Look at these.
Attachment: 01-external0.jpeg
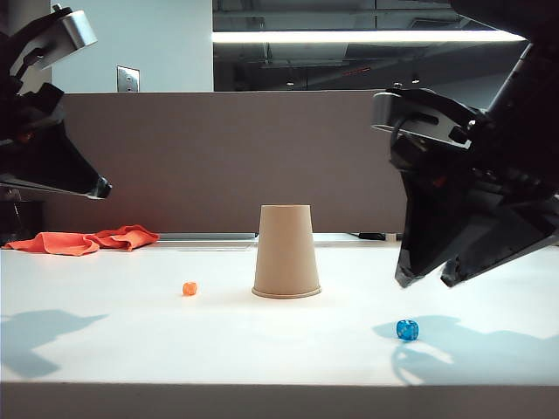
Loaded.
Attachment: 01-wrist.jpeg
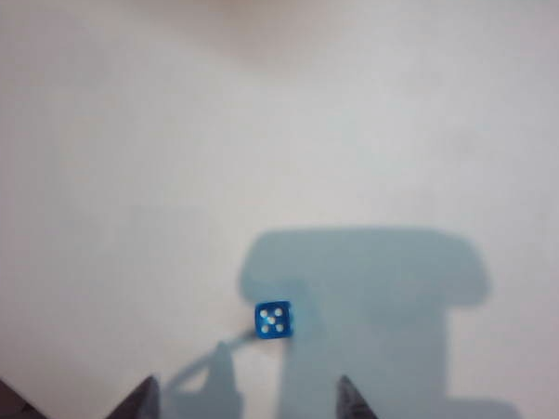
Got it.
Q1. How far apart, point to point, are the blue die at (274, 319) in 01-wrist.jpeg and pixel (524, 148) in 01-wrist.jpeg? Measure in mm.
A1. The distance of the blue die at (274, 319) in 01-wrist.jpeg from pixel (524, 148) in 01-wrist.jpeg is about 105 millimetres.

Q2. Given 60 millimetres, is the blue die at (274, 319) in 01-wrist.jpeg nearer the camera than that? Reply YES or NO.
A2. NO.

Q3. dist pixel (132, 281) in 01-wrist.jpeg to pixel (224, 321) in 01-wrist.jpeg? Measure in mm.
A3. The distance of pixel (132, 281) in 01-wrist.jpeg from pixel (224, 321) in 01-wrist.jpeg is about 37 millimetres.

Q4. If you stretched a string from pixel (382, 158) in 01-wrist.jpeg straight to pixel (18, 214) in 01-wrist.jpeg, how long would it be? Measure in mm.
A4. The Euclidean distance from pixel (382, 158) in 01-wrist.jpeg to pixel (18, 214) in 01-wrist.jpeg measures 141 millimetres.

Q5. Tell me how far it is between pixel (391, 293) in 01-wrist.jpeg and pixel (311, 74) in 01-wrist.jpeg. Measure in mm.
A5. From pixel (391, 293) in 01-wrist.jpeg to pixel (311, 74) in 01-wrist.jpeg it is 87 millimetres.

